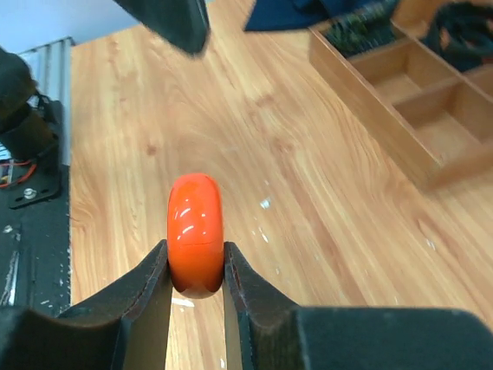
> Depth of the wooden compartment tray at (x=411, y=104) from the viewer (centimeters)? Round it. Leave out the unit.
35
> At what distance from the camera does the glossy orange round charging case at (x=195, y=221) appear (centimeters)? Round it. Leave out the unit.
12
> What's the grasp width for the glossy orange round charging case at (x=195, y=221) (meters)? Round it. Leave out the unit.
0.02
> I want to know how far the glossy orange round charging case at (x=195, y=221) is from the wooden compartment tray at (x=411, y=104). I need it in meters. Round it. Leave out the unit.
0.34
